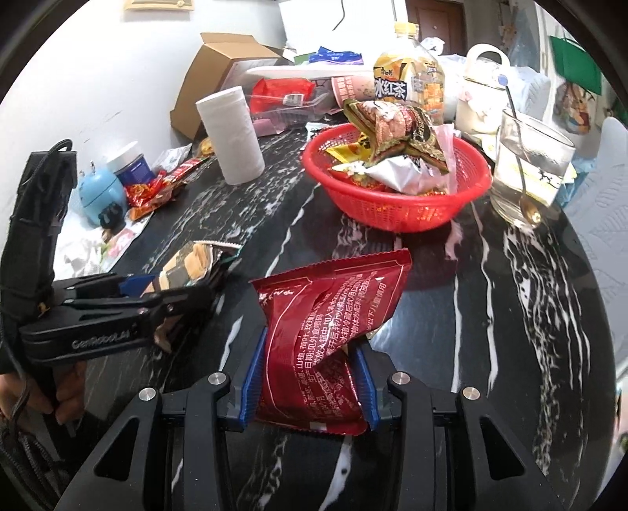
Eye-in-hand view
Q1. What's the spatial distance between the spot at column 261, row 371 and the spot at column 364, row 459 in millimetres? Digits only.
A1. 82

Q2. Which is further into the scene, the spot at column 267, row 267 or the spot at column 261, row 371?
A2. spot at column 267, row 267

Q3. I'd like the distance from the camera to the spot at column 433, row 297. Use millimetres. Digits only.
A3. 160

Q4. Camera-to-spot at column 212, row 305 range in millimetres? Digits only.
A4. 188

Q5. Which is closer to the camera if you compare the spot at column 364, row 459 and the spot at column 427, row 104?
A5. spot at column 364, row 459

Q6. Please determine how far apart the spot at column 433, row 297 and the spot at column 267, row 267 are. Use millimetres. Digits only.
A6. 135

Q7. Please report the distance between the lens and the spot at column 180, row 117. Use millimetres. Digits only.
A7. 430

